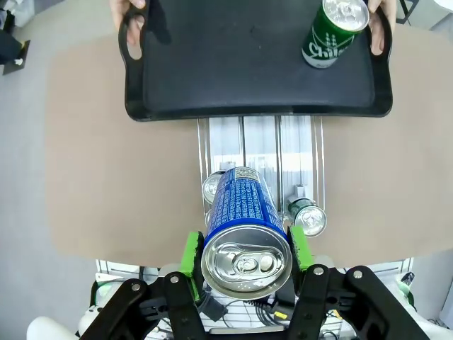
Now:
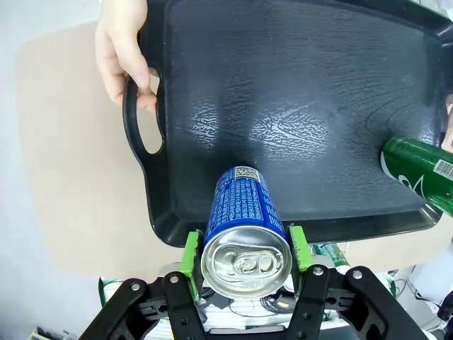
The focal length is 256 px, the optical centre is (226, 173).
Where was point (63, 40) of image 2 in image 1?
[87, 48]
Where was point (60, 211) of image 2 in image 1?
[65, 187]
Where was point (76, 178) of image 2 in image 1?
[82, 154]
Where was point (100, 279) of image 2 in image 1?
[96, 281]
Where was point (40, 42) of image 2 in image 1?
[70, 50]
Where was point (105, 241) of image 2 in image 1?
[98, 215]
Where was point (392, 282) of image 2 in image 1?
[409, 294]
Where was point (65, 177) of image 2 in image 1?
[74, 154]
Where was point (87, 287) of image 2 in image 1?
hidden
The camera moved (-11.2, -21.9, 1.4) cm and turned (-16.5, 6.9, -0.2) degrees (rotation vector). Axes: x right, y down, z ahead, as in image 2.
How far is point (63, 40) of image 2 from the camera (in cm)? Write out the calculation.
In image 1: (87, 48)
Lens distortion: too large to triangulate
Estimated depth ≈ 38.8 cm
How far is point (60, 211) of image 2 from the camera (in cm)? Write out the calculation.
In image 1: (65, 187)
Lens distortion: too large to triangulate
Estimated depth ≈ 51.9 cm
